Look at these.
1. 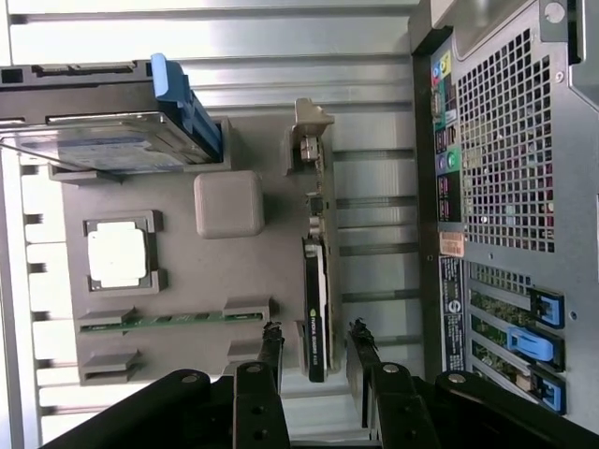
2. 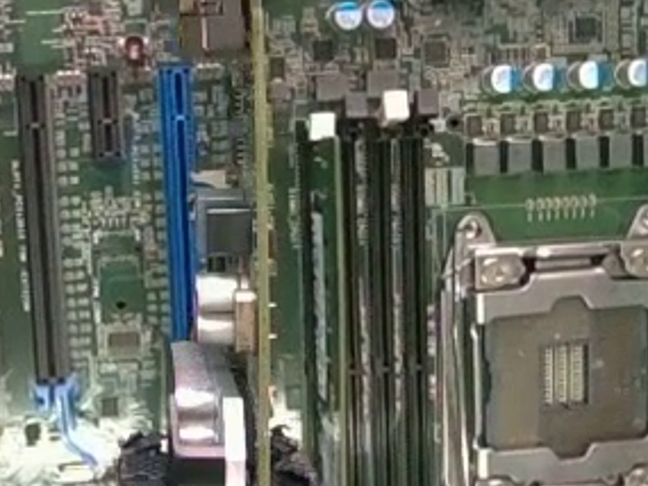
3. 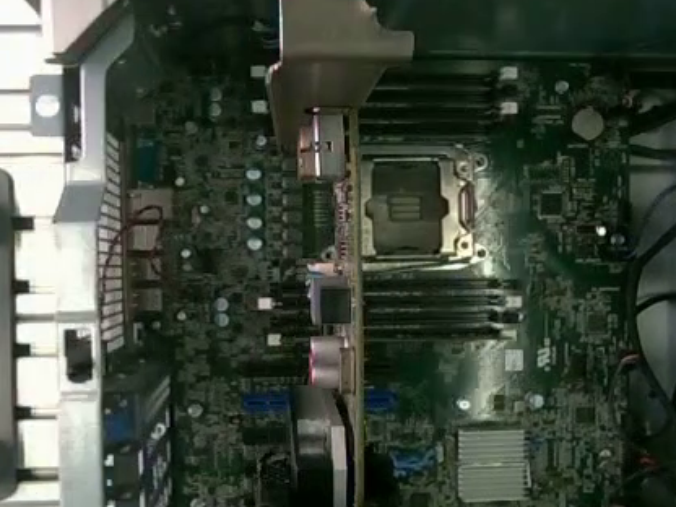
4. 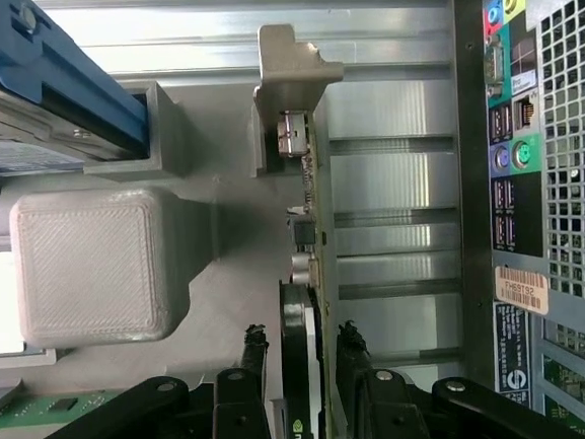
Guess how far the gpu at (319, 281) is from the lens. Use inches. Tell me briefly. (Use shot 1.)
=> Approximately 9.0 in.
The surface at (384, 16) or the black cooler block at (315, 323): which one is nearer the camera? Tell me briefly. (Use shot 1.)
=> Closer: the black cooler block at (315, 323)
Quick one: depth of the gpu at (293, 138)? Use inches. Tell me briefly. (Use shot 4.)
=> Somewhere near 5.2 in.
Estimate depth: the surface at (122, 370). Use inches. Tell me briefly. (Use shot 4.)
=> Close to 8.1 in.
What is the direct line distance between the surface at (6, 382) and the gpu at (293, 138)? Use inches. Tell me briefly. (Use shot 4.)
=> I get 7.7 in.
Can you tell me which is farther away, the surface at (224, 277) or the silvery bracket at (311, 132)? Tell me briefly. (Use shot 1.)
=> The surface at (224, 277).
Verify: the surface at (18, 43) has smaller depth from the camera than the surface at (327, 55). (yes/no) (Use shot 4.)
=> Yes
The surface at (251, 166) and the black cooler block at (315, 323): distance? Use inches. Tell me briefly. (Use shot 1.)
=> Straight line: 5.4 in.
